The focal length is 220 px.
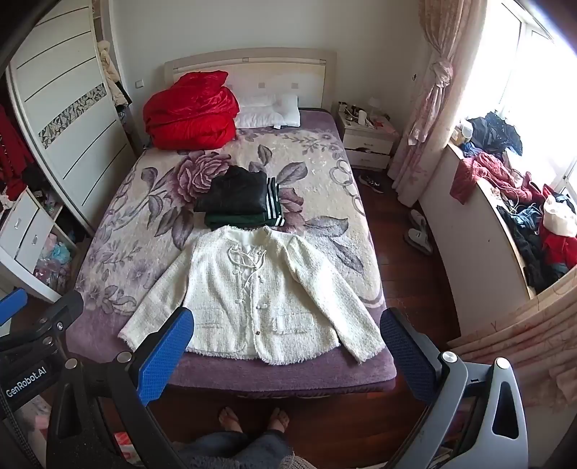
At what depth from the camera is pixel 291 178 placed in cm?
145.0

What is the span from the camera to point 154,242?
3.868 feet

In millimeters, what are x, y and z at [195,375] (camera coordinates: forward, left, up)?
(796, 382, -542)

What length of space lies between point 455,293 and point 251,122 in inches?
94.64

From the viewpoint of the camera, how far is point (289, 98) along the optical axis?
6.253 feet

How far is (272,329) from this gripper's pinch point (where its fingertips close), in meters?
0.864

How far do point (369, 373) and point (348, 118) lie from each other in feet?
7.406

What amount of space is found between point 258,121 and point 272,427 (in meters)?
2.422

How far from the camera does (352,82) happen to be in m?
1.851

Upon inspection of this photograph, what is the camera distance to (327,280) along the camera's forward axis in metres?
1.056

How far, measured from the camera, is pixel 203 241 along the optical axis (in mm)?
1136

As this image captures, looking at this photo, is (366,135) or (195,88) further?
(366,135)

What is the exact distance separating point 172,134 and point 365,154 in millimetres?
1933

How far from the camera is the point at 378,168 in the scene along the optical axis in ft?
7.794

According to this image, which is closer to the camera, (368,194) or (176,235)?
(176,235)

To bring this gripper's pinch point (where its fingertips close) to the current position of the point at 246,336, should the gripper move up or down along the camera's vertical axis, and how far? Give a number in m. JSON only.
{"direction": "down", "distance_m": 0.342}

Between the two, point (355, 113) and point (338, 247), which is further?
point (355, 113)

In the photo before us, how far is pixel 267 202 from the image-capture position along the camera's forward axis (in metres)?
1.210

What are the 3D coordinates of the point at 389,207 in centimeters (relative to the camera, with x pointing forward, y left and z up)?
(214.1, -108.7, 42.6)

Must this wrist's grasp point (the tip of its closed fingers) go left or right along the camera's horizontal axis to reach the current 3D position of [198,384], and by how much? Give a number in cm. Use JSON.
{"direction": "left", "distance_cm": 36.7}

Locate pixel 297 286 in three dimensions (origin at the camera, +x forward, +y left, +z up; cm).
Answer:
(105.0, -6.0, -18.0)

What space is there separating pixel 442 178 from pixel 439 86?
877 millimetres

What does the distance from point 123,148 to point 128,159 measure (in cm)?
19.9

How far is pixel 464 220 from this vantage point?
1441 millimetres

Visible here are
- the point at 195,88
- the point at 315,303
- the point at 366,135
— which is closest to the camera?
the point at 315,303

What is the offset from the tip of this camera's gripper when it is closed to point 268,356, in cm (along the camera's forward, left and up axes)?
(73.5, 6.8, -41.4)

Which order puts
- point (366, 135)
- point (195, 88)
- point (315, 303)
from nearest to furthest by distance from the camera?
point (315, 303) → point (195, 88) → point (366, 135)
